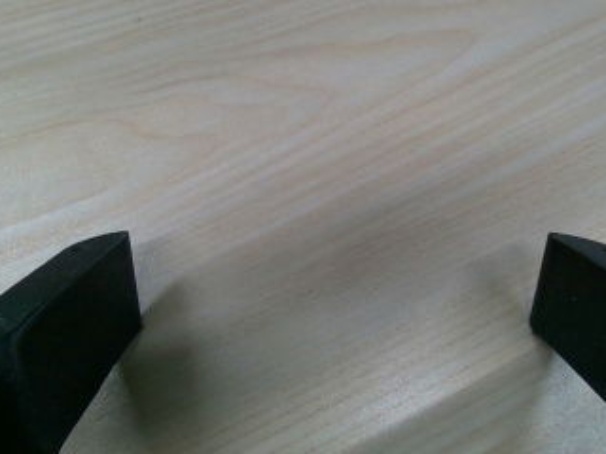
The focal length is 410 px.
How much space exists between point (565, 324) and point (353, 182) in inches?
3.43

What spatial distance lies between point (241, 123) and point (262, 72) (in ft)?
0.099

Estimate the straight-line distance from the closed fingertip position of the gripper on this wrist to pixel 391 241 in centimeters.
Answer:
4.3

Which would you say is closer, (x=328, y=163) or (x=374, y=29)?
(x=328, y=163)

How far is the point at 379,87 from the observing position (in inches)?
7.13

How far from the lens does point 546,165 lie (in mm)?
165

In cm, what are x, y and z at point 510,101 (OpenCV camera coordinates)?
(9.0, -5.5, 17.9)

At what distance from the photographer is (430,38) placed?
195 mm

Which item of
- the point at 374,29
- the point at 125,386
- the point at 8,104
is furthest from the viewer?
the point at 374,29

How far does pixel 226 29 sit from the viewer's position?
7.72 inches

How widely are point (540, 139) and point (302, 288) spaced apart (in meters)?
0.118

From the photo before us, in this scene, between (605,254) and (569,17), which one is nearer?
(605,254)

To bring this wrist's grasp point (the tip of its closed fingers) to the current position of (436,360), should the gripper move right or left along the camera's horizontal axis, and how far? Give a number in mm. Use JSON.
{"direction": "right", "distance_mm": 35}

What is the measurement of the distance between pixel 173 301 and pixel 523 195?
0.135 meters

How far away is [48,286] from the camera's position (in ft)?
0.241

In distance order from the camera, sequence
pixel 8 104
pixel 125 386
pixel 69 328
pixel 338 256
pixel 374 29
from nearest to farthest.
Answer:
pixel 69 328
pixel 125 386
pixel 338 256
pixel 8 104
pixel 374 29

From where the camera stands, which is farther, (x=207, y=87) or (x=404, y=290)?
(x=207, y=87)

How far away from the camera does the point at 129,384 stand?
126mm

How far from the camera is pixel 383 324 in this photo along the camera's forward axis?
136 millimetres

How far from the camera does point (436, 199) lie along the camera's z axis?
0.157 m

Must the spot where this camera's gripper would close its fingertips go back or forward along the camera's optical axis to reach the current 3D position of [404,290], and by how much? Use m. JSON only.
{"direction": "forward", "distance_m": 0.028}

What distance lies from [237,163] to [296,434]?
0.099 metres

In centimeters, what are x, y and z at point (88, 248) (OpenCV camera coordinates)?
(-4.7, 0.5, 8.9)

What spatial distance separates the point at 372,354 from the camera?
0.432ft

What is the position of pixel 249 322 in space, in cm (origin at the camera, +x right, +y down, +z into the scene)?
(-1.8, 3.2, 13.5)

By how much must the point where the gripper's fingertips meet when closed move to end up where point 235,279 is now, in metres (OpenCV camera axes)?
(-0.031, 0.010, 0.028)
